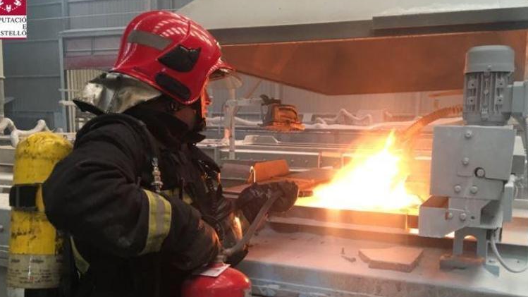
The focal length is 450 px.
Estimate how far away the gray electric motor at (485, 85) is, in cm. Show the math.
Edges: (490, 45), (487, 125)
True span ≈ 25.4 cm
Apparent span = √((490 - 487)² + (125 - 45)²) = 80 px
Depth = focal length × true span / apparent span = 450 × 25.4 / 80 = 142.9 cm
